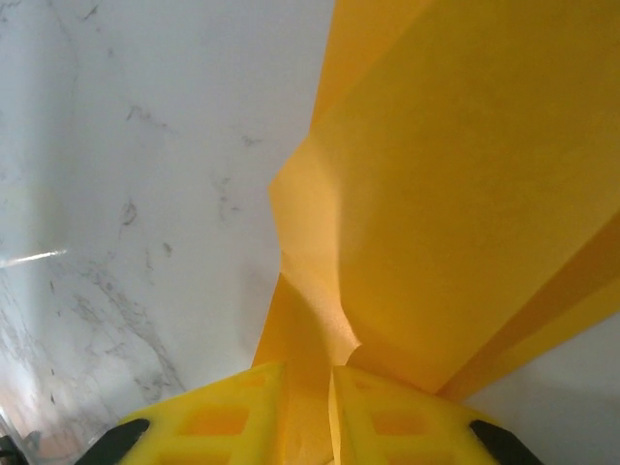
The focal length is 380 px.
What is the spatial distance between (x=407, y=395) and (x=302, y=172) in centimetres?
5.0

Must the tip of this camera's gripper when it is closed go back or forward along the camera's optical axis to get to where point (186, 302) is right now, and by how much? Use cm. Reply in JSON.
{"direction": "forward", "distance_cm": 3.7}

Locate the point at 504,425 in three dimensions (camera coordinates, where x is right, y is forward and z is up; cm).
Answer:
(3.6, 7.0, -3.5)

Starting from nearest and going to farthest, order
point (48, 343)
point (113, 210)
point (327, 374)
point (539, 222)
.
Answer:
point (539, 222)
point (327, 374)
point (113, 210)
point (48, 343)

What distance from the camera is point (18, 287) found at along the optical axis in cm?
26.5

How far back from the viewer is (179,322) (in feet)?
0.446

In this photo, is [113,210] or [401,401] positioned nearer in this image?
[401,401]

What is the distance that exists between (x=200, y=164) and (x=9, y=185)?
197 mm

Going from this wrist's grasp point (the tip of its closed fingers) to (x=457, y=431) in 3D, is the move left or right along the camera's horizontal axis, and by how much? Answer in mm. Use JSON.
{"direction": "right", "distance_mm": 23}

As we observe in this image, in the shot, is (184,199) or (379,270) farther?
(184,199)

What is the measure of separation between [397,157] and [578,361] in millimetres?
44

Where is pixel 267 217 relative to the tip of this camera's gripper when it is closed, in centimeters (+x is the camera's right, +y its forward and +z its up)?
(-1.1, 0.4, 4.1)

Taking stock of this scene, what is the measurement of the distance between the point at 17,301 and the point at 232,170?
26.6 cm

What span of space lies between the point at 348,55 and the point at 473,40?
0.024m

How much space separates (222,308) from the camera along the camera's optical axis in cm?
11.8

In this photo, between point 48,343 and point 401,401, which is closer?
point 401,401

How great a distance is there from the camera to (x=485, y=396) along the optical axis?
71 millimetres

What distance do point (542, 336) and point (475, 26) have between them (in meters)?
0.050

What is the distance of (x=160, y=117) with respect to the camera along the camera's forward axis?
0.119 meters

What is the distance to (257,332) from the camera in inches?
4.32

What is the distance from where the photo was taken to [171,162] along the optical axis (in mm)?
119

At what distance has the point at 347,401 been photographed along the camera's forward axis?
0.071m

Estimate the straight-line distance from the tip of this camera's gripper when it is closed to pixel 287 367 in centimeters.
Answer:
0.9

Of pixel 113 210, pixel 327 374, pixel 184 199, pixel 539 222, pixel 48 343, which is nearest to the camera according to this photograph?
pixel 539 222

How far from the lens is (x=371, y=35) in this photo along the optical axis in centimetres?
6.9

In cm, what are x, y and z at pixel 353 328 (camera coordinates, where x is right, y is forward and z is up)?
(0.9, 8.2, -2.0)

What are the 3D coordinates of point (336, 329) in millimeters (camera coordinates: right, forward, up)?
(6, 86, -21)
